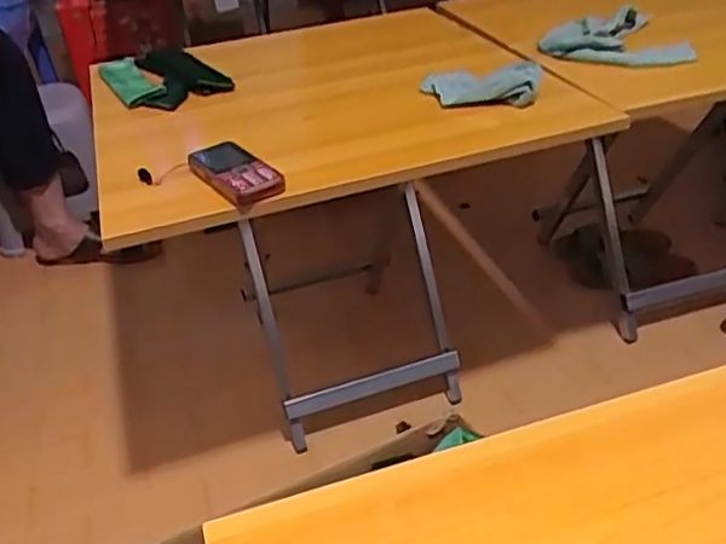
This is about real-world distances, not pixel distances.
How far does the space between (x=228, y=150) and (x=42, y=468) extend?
683 mm

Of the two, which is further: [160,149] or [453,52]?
[453,52]

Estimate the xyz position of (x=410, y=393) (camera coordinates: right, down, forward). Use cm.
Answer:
(7.8, 19.7, 114.7)

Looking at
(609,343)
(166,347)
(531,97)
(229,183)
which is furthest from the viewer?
(166,347)

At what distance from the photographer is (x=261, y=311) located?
1394 millimetres

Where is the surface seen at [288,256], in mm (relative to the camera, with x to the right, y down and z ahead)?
(-143, -29, 1356)

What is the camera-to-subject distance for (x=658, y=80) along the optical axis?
3.326ft

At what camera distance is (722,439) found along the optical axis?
41.8 centimetres

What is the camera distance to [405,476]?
16.15 inches

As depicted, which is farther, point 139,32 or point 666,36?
point 139,32

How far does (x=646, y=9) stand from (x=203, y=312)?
3.248ft

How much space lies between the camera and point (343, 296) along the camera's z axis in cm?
144.6

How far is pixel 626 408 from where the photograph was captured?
0.438 meters

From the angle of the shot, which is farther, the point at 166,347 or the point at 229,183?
the point at 166,347

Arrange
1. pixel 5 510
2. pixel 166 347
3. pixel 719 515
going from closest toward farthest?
pixel 719 515 → pixel 5 510 → pixel 166 347

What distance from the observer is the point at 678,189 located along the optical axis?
4.800 ft

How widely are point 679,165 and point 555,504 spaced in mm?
1186

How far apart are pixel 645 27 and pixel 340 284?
71.3 centimetres

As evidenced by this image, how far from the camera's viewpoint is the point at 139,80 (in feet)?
3.576

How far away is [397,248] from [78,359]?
73.9 centimetres

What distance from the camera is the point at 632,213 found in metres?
1.527

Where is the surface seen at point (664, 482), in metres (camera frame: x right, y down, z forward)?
(0.169, 0.118, 0.396)

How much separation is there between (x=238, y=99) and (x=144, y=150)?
0.155 m
